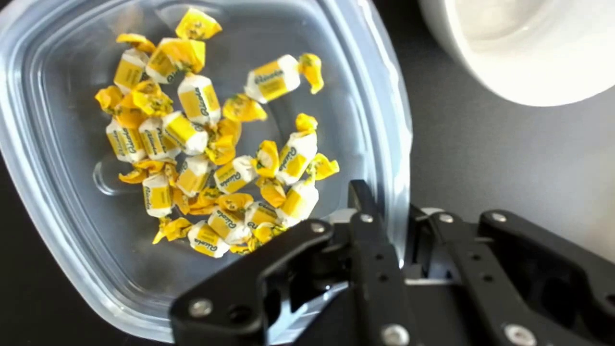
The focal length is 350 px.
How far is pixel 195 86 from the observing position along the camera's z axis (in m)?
0.17

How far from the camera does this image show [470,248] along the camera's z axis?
10.3 centimetres

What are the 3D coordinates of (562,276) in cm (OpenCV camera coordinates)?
(7.1, 2.9, 9.8)

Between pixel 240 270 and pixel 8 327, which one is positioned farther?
pixel 8 327

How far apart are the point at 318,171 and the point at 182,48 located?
0.09 m

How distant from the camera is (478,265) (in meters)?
0.09

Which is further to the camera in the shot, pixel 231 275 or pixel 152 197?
pixel 152 197

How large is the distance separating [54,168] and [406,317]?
0.18m

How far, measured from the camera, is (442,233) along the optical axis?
0.381 ft

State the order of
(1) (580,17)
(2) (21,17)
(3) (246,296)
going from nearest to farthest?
(3) (246,296)
(2) (21,17)
(1) (580,17)

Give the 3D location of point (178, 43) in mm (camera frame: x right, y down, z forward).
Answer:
(-60, -61, 164)

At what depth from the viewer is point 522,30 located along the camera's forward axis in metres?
0.26

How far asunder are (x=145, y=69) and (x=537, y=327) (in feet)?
0.60

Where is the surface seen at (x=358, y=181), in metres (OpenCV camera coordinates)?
(0.023, 0.004, 0.164)

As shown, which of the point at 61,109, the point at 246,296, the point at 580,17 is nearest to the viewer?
the point at 246,296

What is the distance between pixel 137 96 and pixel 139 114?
0.047 feet

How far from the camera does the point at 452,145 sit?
0.29m

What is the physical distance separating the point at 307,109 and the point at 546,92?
152mm

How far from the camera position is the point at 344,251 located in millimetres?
122

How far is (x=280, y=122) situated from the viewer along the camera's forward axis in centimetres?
20.2

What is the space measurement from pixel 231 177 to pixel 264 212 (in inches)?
1.04

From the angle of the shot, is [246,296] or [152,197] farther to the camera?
[152,197]

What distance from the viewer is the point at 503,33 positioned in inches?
10.39
